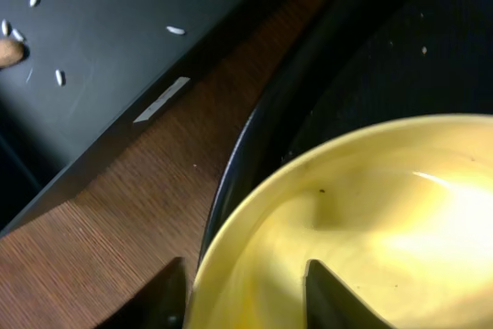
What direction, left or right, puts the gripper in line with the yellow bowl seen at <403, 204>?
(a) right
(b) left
a

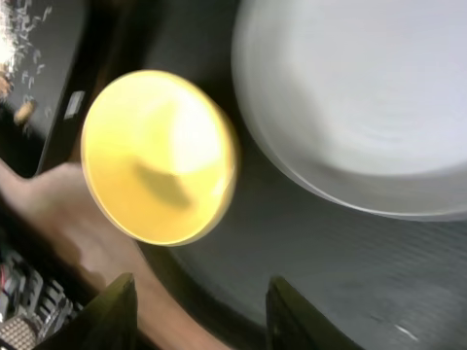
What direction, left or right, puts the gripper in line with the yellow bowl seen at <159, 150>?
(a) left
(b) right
a

